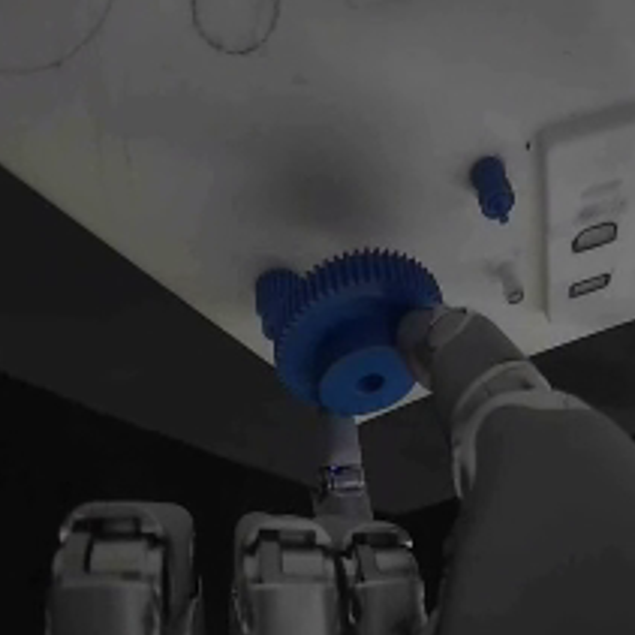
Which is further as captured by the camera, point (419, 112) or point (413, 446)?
point (413, 446)

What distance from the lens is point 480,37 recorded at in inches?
4.54

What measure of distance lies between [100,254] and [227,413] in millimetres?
145

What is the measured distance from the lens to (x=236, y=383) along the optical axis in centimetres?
26.2

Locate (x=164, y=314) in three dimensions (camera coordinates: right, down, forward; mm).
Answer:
(-77, -4, 203)

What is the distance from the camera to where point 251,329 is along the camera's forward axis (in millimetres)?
212

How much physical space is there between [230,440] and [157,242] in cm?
18.6

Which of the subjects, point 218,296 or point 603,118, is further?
point 218,296

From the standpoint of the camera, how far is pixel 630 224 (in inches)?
6.41

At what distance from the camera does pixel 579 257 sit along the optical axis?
0.589 ft

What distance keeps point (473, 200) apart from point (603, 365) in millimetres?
241

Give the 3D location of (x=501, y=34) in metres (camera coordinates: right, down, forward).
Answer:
(0.051, -0.075, 0.113)

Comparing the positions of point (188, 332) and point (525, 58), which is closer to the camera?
point (525, 58)

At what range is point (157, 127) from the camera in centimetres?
13.1

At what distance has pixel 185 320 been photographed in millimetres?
210

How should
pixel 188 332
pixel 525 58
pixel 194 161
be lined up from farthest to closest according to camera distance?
1. pixel 188 332
2. pixel 194 161
3. pixel 525 58

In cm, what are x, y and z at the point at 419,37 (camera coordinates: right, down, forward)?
(2.6, -7.0, 11.7)

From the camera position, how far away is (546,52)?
11.6cm

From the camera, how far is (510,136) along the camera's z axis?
0.465 ft

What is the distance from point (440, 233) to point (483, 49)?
0.240ft

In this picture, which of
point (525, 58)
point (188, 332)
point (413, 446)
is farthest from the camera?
point (413, 446)

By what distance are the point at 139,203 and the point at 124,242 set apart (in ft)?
0.061

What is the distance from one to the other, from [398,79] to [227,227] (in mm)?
77
